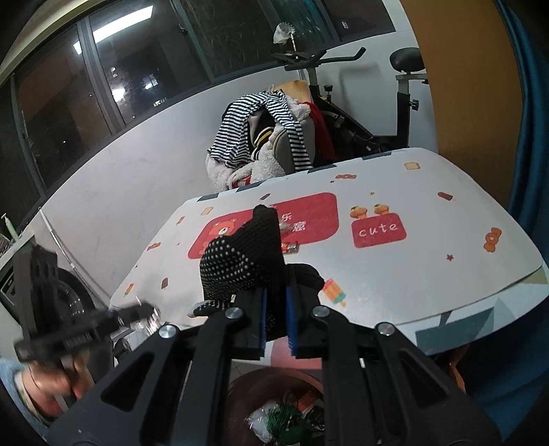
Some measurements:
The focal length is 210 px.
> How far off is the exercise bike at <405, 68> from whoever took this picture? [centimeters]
The camera is 57.4 centimetres from the exercise bike at <405, 68>.
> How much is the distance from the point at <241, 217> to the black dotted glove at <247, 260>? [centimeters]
Around 47.4 centimetres.
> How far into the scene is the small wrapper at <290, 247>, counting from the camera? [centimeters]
Looks like 38.7 centimetres.
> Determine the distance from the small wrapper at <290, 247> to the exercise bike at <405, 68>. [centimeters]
Best guess: 86.6 centimetres.
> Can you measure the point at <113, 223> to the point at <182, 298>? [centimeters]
approx 103.7 centimetres
